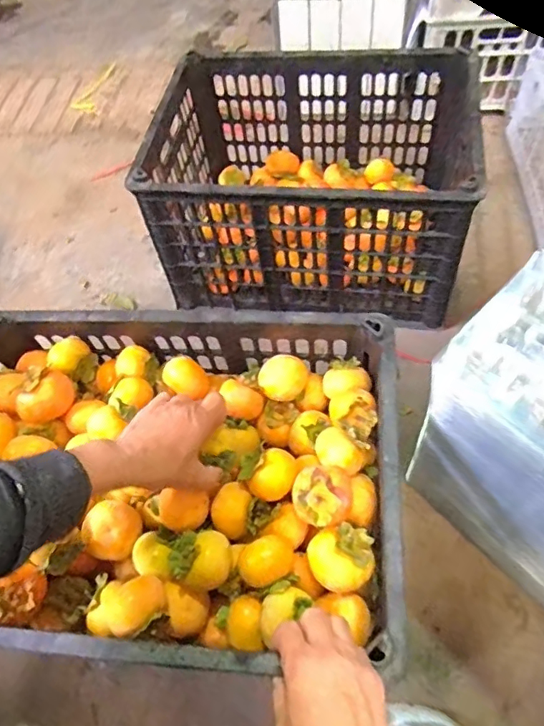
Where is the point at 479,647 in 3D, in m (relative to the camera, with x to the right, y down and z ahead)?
(0.266, 0.364, 0.668)

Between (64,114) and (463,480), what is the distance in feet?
4.201

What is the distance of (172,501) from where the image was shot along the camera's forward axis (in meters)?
0.521

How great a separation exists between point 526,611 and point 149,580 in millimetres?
493

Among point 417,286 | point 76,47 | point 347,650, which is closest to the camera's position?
point 347,650

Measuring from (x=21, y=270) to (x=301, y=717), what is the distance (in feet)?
3.283

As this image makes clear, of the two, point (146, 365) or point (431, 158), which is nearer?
point (146, 365)

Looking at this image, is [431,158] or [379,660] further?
[431,158]

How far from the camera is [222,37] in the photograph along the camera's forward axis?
4.663 feet

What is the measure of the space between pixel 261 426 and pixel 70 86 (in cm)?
123.5

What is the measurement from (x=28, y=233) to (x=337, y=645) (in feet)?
3.401

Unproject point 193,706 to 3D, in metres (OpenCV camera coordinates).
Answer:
(-0.097, 0.426, 0.648)

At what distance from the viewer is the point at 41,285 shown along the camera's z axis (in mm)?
1054

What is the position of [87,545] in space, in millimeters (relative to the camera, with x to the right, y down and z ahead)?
(-184, 182, 520)

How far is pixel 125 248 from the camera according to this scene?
105.0cm

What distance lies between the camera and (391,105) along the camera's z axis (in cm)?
90.9

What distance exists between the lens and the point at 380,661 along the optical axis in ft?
1.307

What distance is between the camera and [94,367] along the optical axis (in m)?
0.647

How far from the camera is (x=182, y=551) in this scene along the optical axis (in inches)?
19.58

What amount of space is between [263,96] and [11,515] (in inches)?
32.43

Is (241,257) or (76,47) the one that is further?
(76,47)

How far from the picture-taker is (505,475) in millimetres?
506

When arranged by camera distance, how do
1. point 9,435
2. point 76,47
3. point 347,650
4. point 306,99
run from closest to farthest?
point 347,650 → point 9,435 → point 306,99 → point 76,47
